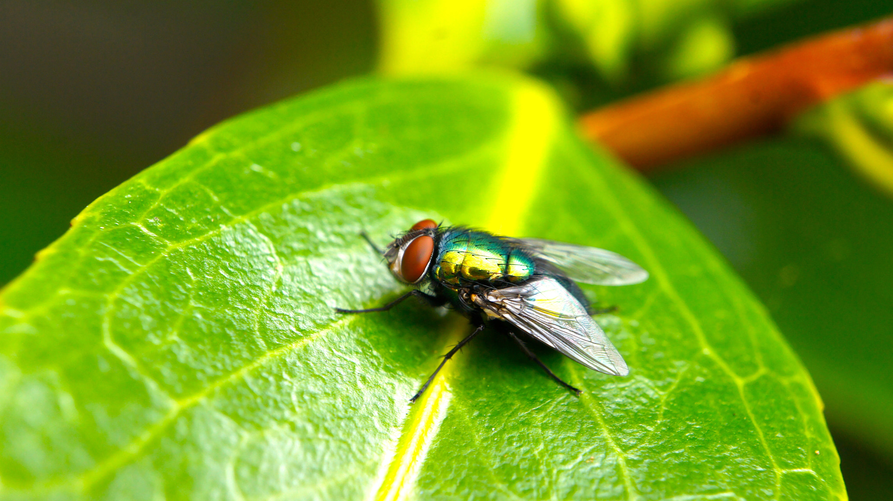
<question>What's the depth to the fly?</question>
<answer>I'd say 3.3 centimetres.</answer>
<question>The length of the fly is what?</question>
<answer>around 1.1 centimetres</answer>
